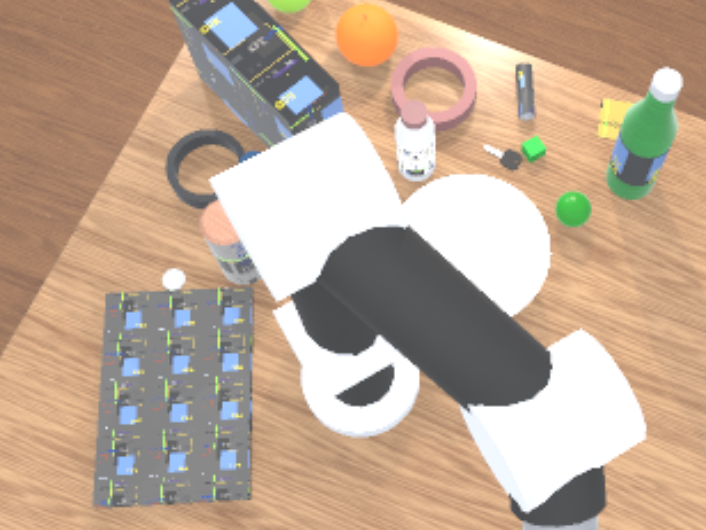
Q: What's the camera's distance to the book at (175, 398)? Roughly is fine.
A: About 1.2 m
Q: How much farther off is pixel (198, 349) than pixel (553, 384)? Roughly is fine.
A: About 0.5 m
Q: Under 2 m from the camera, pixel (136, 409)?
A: Yep
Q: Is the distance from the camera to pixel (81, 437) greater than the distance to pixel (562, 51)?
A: Nope
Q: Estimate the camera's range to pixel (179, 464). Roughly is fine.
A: About 1.2 m
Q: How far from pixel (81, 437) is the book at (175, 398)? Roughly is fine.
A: About 0.1 m
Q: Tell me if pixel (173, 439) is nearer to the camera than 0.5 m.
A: Nope
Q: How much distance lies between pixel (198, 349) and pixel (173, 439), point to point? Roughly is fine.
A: About 0.1 m
